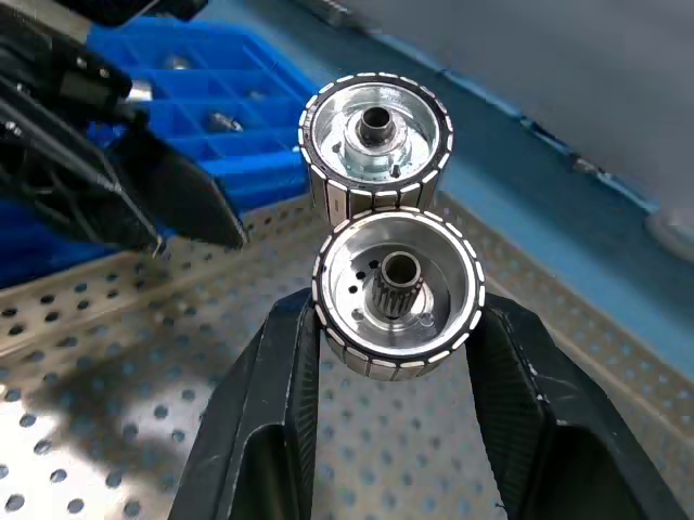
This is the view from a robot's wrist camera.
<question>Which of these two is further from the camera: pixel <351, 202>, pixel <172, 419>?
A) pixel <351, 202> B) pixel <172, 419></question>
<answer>B</answer>
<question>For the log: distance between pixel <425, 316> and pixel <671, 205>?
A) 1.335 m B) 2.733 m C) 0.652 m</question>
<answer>C</answer>
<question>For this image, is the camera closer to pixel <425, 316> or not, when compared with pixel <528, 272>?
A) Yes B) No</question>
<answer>A</answer>
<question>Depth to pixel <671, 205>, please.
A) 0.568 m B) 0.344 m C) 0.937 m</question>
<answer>A</answer>
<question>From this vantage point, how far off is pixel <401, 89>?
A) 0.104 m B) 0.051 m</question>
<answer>A</answer>
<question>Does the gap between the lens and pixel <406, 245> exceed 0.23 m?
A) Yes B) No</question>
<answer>B</answer>
